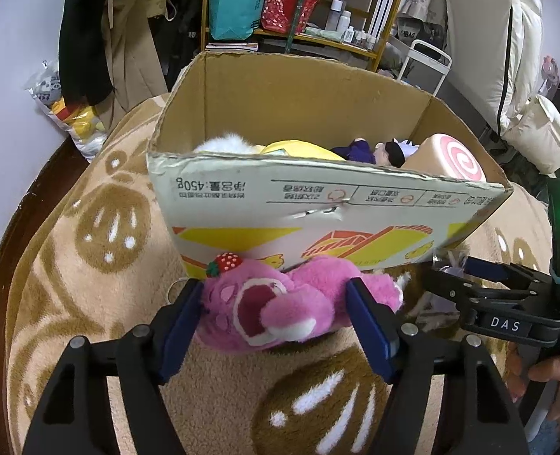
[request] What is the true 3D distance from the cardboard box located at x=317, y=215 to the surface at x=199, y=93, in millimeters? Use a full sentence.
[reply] Going straight from the cardboard box located at x=317, y=215 to the surface at x=199, y=93 covers 141 mm.
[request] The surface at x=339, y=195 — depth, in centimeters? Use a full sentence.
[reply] The surface at x=339, y=195 appears at a camera distance of 9.4 cm.
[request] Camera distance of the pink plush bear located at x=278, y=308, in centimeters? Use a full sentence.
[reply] The depth of the pink plush bear located at x=278, y=308 is 8.8 cm.
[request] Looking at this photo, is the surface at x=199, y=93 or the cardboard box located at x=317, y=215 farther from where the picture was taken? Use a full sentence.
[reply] For the surface at x=199, y=93 versus the cardboard box located at x=317, y=215, the deeper object is the surface at x=199, y=93.
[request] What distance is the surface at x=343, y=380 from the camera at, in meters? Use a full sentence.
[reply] The distance between the lens and the surface at x=343, y=380 is 0.140 m.
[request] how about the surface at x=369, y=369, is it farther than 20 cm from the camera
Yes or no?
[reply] No
